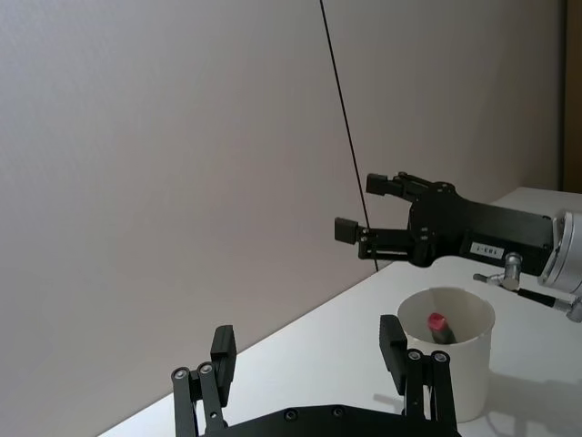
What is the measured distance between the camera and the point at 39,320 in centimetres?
40.8

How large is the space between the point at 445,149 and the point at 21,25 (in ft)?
2.10

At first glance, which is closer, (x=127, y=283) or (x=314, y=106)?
(x=127, y=283)

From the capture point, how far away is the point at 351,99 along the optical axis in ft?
1.81

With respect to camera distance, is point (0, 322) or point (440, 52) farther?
point (440, 52)

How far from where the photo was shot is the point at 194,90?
0.44 metres

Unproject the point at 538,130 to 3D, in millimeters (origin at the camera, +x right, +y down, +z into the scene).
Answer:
(551, -184, 793)

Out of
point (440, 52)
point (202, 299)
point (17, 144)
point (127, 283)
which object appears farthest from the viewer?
point (440, 52)

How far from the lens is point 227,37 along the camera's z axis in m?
0.45

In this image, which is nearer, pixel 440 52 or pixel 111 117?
pixel 111 117

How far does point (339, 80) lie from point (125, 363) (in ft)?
1.62

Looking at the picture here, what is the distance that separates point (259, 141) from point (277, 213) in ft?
0.35

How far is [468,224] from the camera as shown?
0.842 ft

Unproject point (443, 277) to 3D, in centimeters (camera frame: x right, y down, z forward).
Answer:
(24.4, 10.4, 57.7)

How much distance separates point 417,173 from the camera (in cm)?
64.4

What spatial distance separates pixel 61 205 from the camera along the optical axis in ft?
1.30

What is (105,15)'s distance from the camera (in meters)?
0.39

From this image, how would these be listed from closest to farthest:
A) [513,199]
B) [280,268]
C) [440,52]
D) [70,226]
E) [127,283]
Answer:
[70,226], [127,283], [280,268], [440,52], [513,199]

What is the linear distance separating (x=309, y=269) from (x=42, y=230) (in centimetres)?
36.0

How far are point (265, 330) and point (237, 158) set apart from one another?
0.868 ft

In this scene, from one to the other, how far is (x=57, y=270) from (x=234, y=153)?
0.25 meters

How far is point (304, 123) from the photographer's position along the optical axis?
1.710 ft

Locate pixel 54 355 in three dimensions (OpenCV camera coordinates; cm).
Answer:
(-28.3, 16.9, 42.1)
